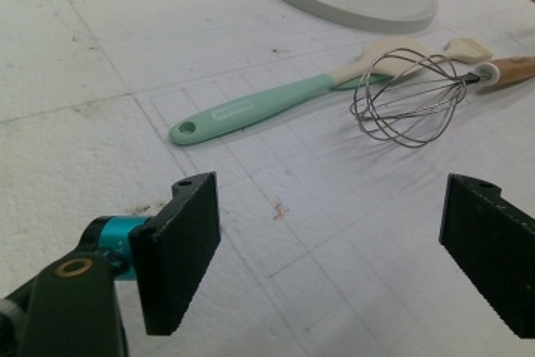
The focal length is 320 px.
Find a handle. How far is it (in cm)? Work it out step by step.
Location: (234, 115)
Endpoints: (247, 96), (257, 123)
Size in the image = √((257 - 247)² + (123 - 96)²) = 29 px
Physical size ≈ 1.6 cm
Distance = focal length · physical size / size in the image = 320 · 1.6 / 29 = 17.7 cm
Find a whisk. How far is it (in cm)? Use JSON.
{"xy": [428, 98], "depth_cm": 24.0}
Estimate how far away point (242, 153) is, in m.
0.164
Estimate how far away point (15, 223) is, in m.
0.116
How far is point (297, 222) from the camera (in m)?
0.145
